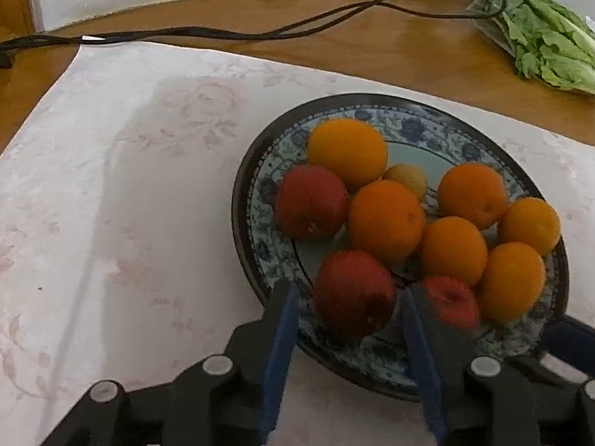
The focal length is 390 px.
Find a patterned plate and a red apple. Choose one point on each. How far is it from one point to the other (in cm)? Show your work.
Patterned plate: at (427, 138), depth: about 23.4 cm
Red apple: at (355, 287), depth: about 12.9 cm
Difference across the image: about 8.2 cm
Depth difference = 23.4 - 12.9 = 10.5 cm
Straight-line distance = sqrt(difference across the image^2 + depth difference^2) = sqrt(8.2^2 + 10.5^2) = 13.3 cm
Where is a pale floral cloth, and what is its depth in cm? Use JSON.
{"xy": [93, 259], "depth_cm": 13.8}
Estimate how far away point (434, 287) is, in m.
0.144
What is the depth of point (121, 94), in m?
0.203
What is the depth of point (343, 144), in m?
0.173
